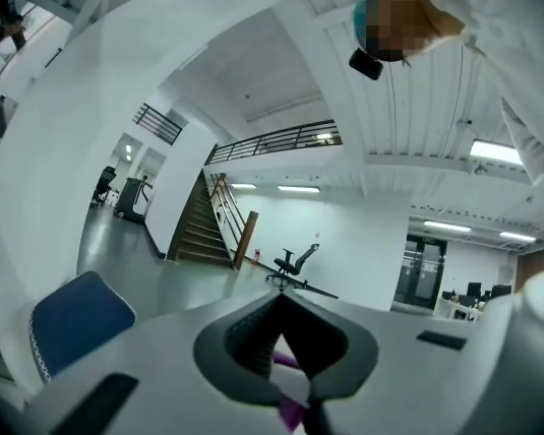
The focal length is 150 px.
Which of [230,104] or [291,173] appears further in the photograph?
[230,104]

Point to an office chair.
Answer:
(293,263)

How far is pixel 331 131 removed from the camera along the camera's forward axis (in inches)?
113.26

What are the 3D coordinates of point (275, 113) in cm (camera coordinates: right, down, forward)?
(8.0, -412.7, 537.5)

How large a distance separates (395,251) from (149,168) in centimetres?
755.7

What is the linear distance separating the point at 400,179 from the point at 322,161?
146.6 cm

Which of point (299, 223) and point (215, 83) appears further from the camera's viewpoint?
point (215, 83)

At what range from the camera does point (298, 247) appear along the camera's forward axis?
140.65 inches

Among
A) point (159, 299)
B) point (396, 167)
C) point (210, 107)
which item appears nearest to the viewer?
point (159, 299)

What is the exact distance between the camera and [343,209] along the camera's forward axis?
3.234 m

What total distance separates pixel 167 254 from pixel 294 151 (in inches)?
113.94

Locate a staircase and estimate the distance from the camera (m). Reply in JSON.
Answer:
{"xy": [202, 224], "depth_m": 3.227}

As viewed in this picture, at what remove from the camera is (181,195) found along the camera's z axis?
2187 millimetres

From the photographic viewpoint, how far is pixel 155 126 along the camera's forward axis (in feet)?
13.864

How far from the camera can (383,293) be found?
225.2 cm

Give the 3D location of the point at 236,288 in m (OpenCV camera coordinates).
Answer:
(-0.509, 1.000, 2.046)

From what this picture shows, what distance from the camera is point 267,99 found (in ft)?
16.057

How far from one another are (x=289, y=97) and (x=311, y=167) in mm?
3862

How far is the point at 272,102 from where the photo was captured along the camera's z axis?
499.1 cm
